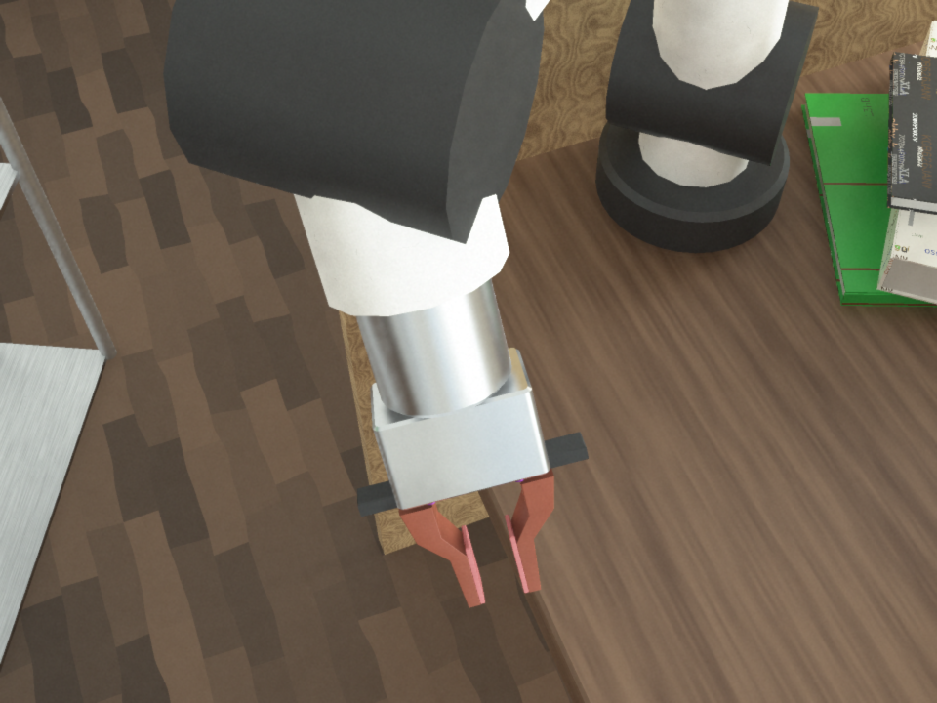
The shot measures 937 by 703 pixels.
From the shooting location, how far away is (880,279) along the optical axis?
0.643 m

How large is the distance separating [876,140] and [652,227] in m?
0.167

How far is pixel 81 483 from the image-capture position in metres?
1.283

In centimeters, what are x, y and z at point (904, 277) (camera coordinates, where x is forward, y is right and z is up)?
(63.9, 24.2, 4.1)

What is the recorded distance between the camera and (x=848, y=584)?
1.835 feet

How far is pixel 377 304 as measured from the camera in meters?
0.375

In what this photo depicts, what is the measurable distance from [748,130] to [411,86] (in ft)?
1.071

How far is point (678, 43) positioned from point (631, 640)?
29.5cm

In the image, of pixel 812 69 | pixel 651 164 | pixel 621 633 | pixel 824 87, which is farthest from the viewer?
pixel 812 69

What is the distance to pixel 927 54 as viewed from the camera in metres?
0.722

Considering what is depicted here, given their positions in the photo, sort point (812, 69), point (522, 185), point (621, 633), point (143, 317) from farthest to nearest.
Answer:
point (143, 317)
point (812, 69)
point (522, 185)
point (621, 633)

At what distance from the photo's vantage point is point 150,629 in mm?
1183

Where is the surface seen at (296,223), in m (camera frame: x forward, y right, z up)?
(1.504, -0.226, 0.168)

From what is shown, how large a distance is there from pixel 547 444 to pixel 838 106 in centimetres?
40.7

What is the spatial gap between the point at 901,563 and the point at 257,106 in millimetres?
397

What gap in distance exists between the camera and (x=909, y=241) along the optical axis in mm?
632

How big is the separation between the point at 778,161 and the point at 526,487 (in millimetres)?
333

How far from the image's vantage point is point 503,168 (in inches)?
15.29

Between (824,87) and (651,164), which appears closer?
(651,164)

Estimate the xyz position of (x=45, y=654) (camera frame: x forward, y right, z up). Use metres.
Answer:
(1.169, -0.431, -0.309)

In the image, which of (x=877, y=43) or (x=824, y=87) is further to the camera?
(x=877, y=43)

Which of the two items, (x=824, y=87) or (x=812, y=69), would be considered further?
(x=812, y=69)

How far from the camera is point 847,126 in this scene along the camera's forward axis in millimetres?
726
